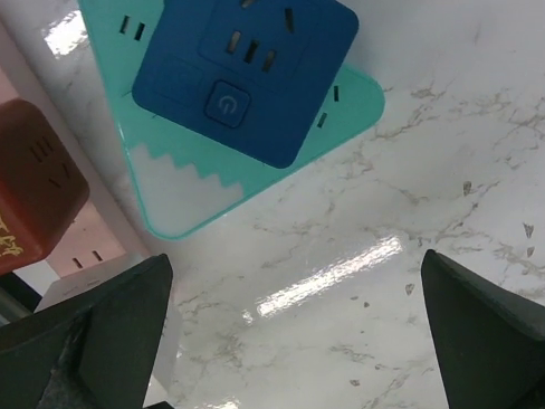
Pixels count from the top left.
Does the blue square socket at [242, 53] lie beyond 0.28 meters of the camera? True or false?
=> False
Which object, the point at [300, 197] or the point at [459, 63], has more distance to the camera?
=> The point at [300, 197]
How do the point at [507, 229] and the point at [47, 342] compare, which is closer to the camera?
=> The point at [47, 342]
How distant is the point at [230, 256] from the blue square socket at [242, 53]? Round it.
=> 0.17 meters
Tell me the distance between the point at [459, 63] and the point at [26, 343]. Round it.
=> 0.24 meters
